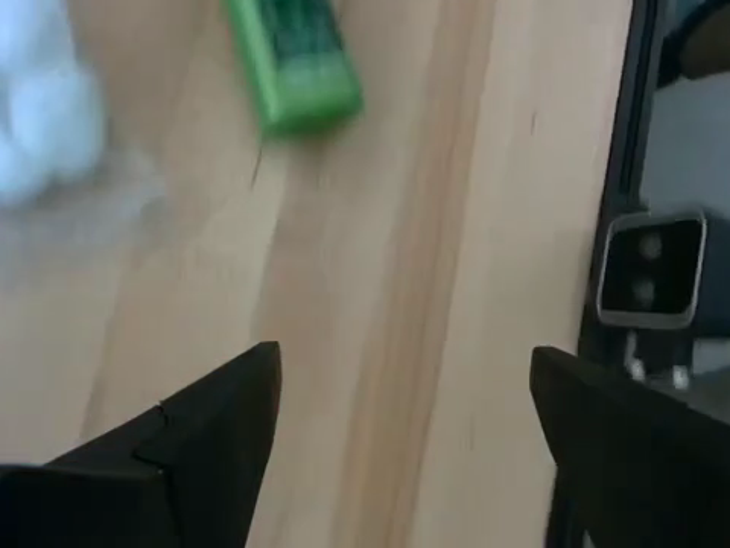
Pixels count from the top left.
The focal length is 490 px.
Laterally, the small green bottle at (306,89) lies away from the gripper tips by 3 cm to the left.
To face the small green bottle at (306,89) head-on, the arm should shift in its camera frame up.
Only counting the approach direction, the small green bottle at (306,89) is forward of the fingertip plane by 8 cm.
